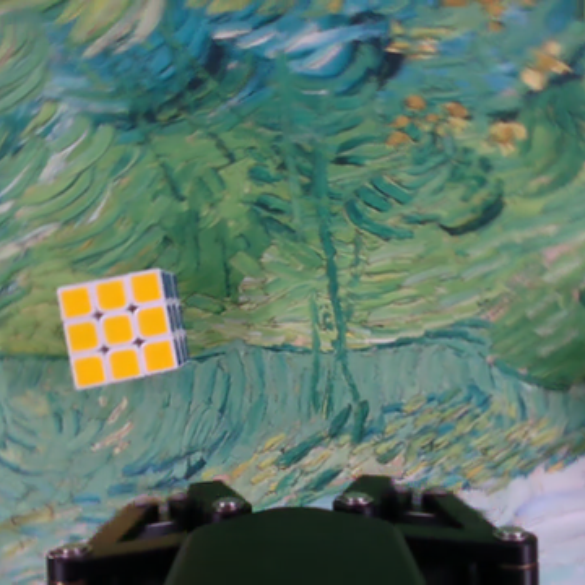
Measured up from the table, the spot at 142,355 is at 54 millimeters.
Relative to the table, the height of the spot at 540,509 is 0 millimeters.
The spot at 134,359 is 54 millimeters above the table.
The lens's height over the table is 445 millimeters.
